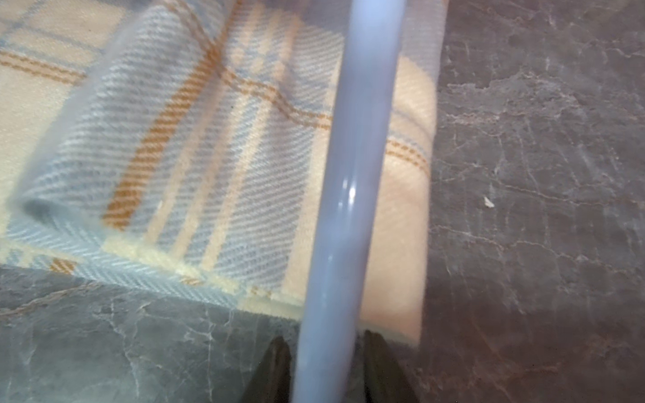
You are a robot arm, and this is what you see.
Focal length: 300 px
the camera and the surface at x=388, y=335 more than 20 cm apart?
No
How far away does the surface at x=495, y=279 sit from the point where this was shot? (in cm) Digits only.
16.2
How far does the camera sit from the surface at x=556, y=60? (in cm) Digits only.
21.5
